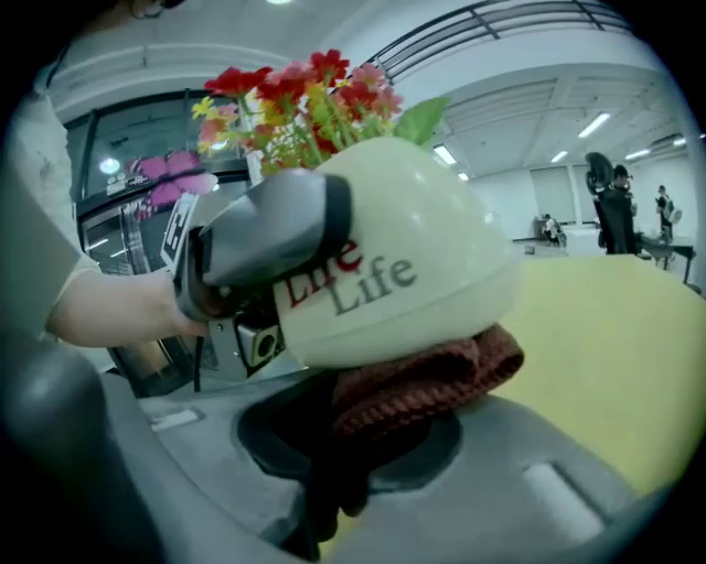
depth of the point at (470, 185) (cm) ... 469
